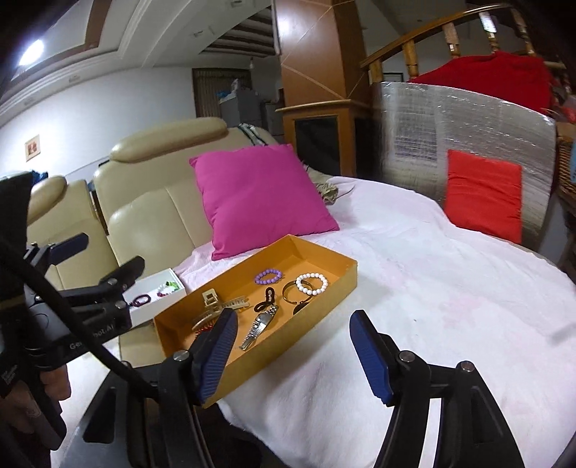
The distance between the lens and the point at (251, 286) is 48.1 cm.
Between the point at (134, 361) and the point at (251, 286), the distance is 31.4 cm.
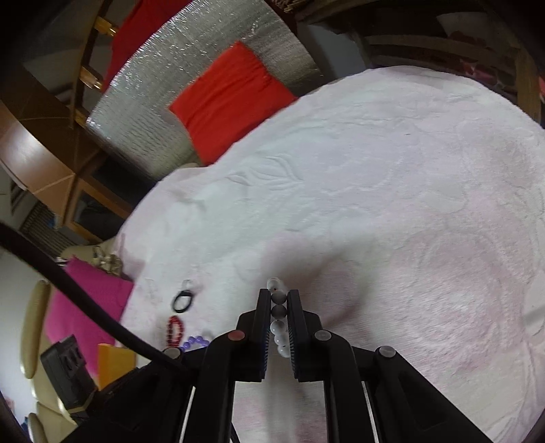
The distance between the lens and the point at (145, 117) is 69.9 cm.
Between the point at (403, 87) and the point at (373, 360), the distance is 41.1 cm.
